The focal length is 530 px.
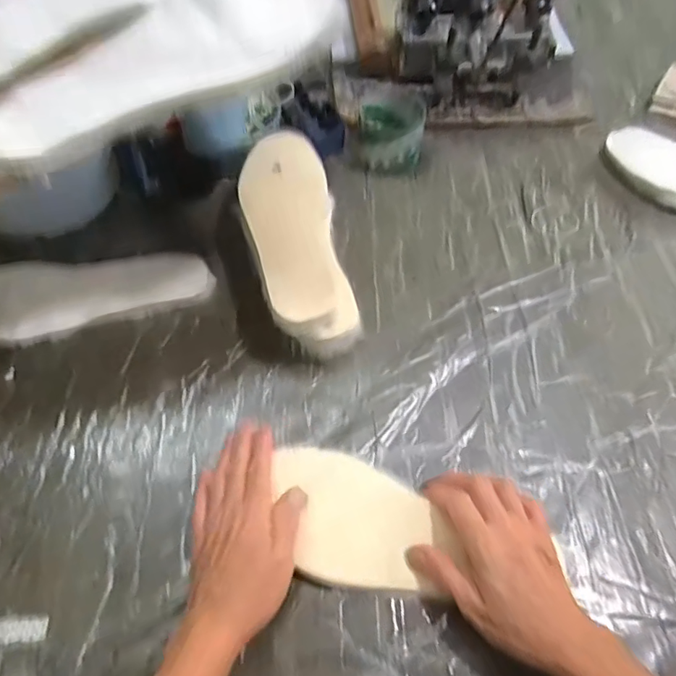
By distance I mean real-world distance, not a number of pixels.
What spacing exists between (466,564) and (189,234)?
0.43 meters

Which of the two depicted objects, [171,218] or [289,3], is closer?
[289,3]

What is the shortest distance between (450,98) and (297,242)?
343mm

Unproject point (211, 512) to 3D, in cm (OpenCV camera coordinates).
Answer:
(-9.6, 13.3, 40.2)

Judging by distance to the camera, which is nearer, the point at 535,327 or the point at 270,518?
the point at 270,518

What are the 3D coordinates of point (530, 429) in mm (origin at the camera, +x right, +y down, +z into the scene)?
(173, 82, 473)

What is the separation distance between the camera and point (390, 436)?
1.530 ft

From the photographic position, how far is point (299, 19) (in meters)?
0.36

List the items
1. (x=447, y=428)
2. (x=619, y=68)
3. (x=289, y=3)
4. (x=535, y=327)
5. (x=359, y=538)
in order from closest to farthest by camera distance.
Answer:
(x=289, y=3) → (x=359, y=538) → (x=447, y=428) → (x=535, y=327) → (x=619, y=68)

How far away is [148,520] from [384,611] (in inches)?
7.81

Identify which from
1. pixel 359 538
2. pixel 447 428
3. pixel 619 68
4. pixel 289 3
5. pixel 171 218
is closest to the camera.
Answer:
pixel 289 3

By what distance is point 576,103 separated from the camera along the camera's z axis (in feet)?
2.29

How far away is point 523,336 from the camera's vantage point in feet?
1.71

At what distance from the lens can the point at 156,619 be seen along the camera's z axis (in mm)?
384

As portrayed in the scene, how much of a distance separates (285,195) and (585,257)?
33.4cm

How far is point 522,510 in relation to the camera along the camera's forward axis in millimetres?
391

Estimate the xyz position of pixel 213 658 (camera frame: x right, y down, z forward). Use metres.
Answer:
(-0.078, 0.201, 0.332)

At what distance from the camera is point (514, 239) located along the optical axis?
59.4cm

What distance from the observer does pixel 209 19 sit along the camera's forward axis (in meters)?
0.37

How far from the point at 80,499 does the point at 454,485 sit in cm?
30.1

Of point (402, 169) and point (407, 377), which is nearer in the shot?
point (407, 377)

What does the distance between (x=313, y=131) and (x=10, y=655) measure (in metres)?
0.56

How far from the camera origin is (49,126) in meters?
0.35
